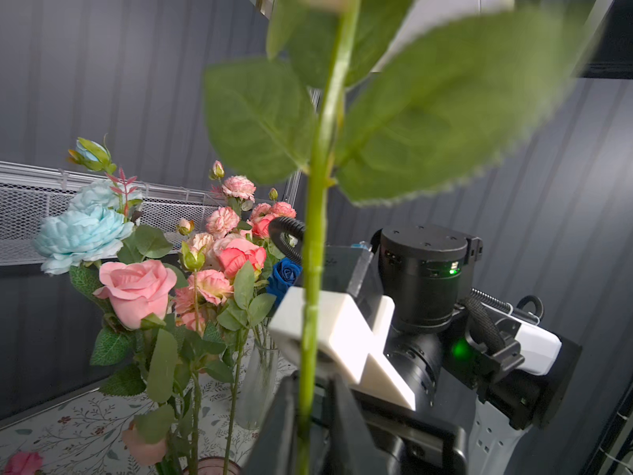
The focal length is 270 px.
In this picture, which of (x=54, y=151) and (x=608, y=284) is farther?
(x=608, y=284)

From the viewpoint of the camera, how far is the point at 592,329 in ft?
2.026

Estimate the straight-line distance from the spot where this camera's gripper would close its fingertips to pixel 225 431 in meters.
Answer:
0.668

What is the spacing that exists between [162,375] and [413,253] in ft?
0.807

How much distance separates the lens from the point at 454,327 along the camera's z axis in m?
0.237

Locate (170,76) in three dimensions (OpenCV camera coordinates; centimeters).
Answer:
(-32.2, -33.2, 57.9)

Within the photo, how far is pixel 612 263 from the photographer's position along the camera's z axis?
0.599 meters

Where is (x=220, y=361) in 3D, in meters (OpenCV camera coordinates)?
(-0.116, 0.140, 0.319)

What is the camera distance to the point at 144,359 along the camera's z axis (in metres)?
0.255

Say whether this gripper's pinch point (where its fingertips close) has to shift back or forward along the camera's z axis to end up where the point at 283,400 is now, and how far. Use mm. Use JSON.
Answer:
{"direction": "back", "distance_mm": 21}

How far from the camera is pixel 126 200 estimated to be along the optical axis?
11.15 inches

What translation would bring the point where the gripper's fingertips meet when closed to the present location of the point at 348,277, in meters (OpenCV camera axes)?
(0.015, -0.037, 0.009)

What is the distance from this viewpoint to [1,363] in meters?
0.493

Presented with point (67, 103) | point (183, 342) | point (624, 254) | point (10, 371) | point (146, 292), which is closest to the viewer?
point (146, 292)

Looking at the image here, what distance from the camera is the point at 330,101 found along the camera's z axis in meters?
0.066

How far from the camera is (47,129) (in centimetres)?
45.0

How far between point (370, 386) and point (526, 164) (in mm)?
758

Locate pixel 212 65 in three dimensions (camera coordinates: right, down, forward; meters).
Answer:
(-0.256, -0.395, 0.647)

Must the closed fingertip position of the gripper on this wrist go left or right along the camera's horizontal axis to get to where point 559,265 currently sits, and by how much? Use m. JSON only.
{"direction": "right", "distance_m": 0.576}

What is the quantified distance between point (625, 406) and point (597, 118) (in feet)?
1.959

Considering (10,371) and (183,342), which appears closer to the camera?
(183,342)

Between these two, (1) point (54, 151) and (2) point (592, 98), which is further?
(2) point (592, 98)

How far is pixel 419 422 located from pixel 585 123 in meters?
0.801

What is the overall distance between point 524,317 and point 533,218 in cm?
41.9

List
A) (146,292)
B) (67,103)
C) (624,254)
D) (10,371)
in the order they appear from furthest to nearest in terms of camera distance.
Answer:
(624,254)
(10,371)
(67,103)
(146,292)

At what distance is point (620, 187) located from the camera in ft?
1.931

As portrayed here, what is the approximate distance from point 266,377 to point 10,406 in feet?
1.690
